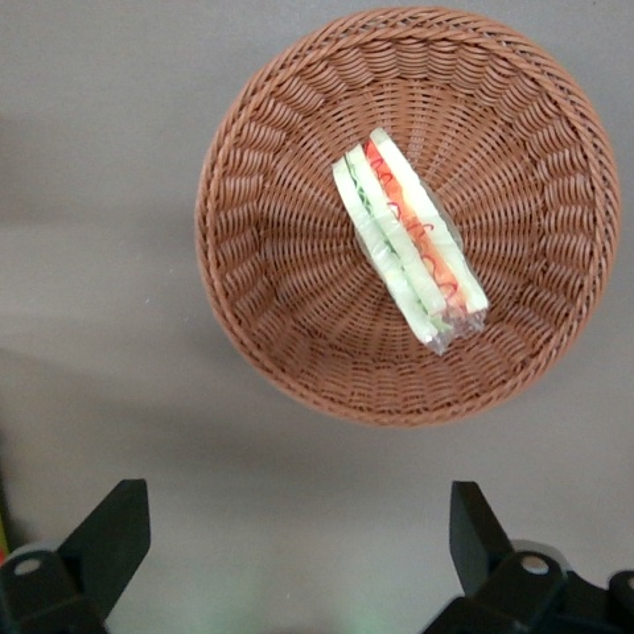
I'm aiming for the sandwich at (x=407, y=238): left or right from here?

I'm going with right.

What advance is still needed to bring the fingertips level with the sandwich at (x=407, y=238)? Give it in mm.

Roughly 168 millimetres.

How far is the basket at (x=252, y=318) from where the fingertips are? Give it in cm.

My estimate: 24.9 centimetres.

